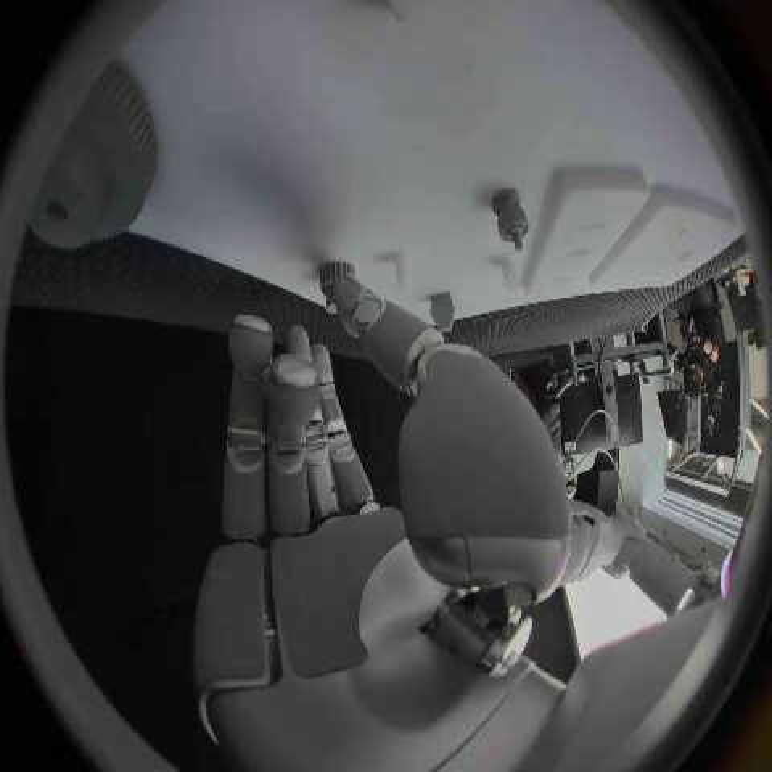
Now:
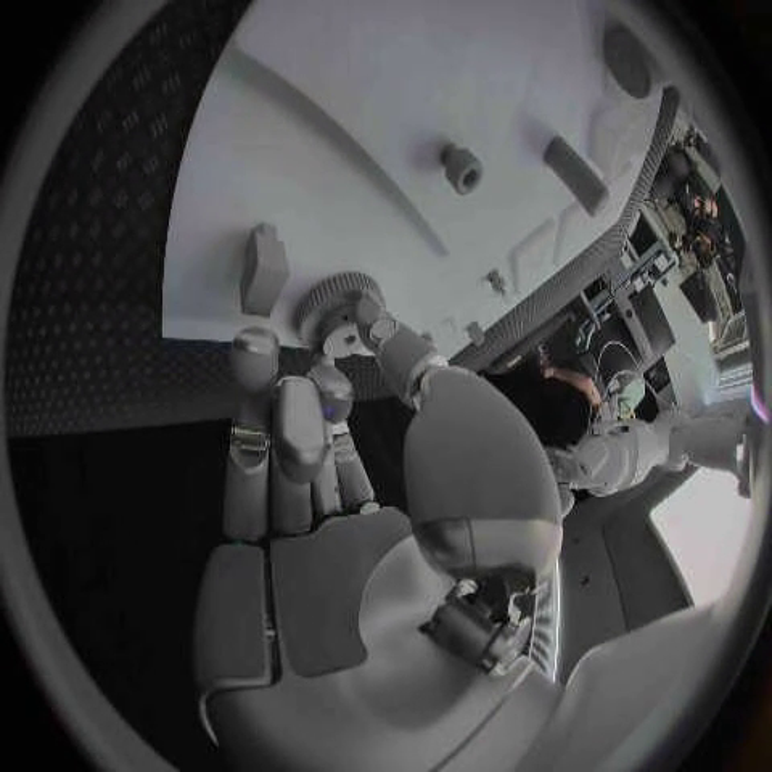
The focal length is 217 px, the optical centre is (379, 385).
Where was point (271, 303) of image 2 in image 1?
moved
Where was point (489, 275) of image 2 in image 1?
[498, 196]
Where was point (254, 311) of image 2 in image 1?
moved
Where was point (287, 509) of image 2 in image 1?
on the gripper
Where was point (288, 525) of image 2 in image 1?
on the gripper
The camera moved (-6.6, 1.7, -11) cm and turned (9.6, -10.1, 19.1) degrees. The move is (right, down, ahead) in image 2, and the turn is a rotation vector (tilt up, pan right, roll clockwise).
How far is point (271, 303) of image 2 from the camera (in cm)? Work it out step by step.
In image 1: it moved, so can't triangulate
Depth by eye ~ 7.7 cm
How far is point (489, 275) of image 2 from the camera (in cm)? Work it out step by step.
In image 1: (498, 196)
Lens distortion: too large to triangulate
Depth by eye ~ 18.6 cm
